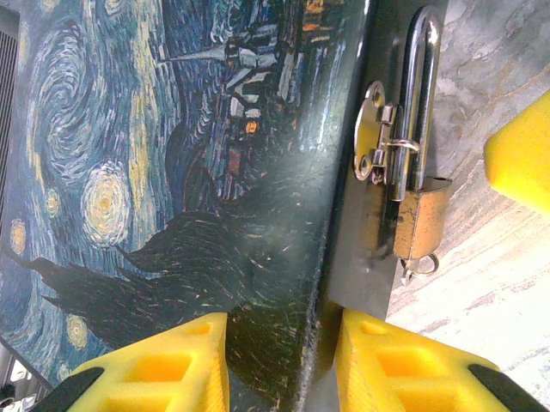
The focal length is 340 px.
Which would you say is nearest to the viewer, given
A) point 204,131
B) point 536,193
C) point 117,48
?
point 536,193

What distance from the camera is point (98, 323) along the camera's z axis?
0.12m

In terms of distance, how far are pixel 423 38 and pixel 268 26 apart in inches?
1.41

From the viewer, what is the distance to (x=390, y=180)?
8.9 cm

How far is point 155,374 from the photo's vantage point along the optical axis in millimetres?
71

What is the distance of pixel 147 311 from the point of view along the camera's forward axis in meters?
0.11

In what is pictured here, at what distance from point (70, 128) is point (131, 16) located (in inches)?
2.05

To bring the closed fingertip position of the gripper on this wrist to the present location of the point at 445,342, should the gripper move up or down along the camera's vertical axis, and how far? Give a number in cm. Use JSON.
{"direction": "down", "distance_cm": 2.2}

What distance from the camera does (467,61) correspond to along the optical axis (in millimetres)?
134

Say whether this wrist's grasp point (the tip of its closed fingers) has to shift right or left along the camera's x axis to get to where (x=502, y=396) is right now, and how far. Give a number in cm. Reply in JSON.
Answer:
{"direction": "right", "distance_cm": 3.5}

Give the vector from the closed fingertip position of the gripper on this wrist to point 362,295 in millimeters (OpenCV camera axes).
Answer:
(22, -10, -1)

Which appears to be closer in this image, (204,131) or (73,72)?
(204,131)

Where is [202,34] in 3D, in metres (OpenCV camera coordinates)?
(-0.019, -0.046, 0.090)

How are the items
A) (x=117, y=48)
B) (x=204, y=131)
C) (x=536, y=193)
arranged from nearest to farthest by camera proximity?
(x=536, y=193) < (x=204, y=131) < (x=117, y=48)

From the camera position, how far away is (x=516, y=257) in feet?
0.41

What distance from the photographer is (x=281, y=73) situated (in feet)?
0.25

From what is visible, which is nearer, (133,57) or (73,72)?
(133,57)

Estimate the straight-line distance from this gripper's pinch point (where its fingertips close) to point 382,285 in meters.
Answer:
0.04

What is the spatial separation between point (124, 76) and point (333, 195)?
85mm

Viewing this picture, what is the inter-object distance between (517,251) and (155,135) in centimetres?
13.5

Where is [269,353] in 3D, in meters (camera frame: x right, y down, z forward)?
(-0.001, 0.035, 0.079)

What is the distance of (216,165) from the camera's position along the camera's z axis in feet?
0.29

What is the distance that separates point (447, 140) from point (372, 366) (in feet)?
0.35

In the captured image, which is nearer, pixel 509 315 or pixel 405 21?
pixel 405 21

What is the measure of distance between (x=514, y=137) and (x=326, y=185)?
0.04 m

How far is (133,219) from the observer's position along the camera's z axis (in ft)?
0.36

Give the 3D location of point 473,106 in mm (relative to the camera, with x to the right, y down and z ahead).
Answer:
(80, -40, 133)
